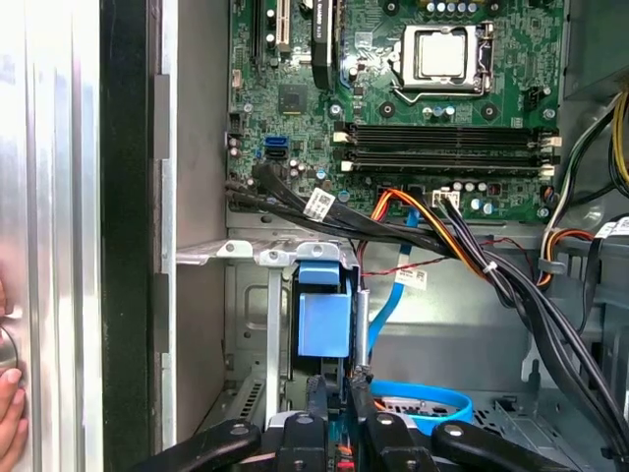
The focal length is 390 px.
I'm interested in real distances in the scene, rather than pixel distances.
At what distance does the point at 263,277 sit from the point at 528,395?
235mm

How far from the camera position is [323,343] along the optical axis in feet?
0.53

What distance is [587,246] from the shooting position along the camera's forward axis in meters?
0.24

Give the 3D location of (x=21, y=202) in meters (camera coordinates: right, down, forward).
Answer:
(-0.251, -0.034, 0.331)

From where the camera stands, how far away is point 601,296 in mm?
229

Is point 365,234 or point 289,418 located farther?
point 365,234

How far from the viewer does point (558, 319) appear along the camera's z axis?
0.721 feet

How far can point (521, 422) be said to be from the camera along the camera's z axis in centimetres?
29.0

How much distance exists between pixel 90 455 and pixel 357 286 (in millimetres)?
325

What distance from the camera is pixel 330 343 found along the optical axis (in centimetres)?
16.1

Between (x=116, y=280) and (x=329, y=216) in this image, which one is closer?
(x=116, y=280)

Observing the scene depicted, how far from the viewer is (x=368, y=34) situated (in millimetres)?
287

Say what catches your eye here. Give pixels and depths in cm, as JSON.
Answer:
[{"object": "disk", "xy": [413, 406], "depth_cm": 29.4}, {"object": "blue latch", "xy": [322, 321], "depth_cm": 16.1}]

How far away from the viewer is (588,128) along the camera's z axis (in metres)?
0.29

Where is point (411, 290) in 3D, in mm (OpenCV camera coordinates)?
(80, 40, 317)

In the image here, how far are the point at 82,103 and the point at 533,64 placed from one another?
35.7 centimetres

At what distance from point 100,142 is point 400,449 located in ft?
0.46

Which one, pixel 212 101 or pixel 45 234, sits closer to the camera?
pixel 212 101
